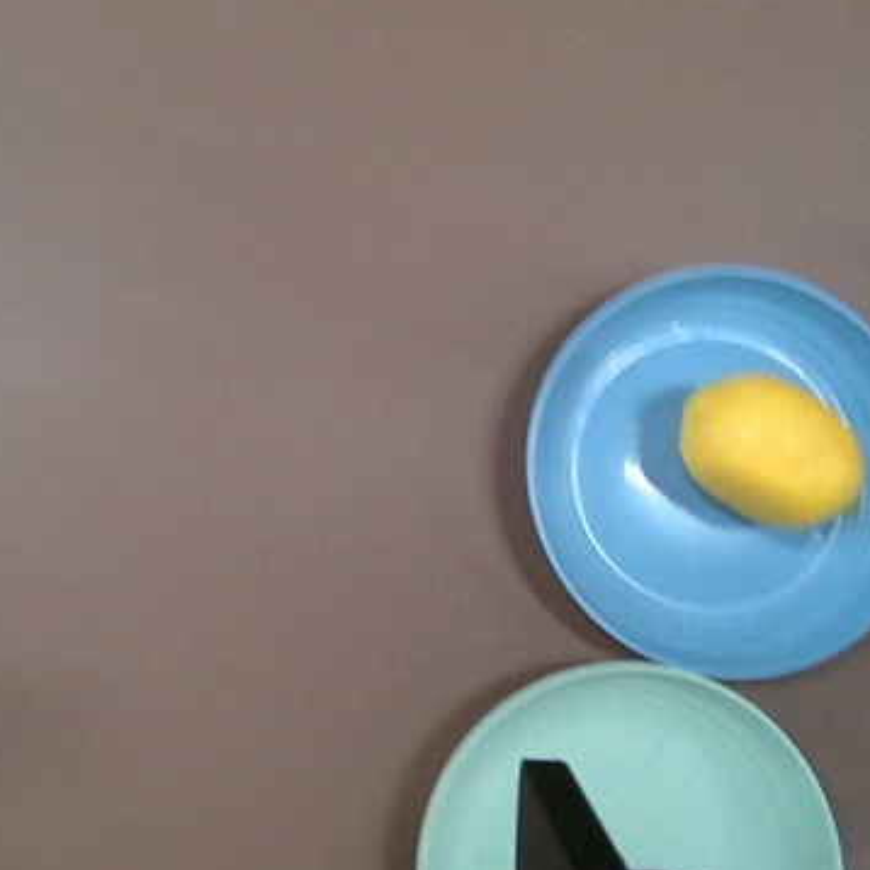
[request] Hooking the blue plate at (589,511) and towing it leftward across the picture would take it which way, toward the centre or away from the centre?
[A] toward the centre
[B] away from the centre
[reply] [A]
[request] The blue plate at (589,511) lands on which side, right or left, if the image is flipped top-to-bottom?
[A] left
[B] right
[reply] [B]
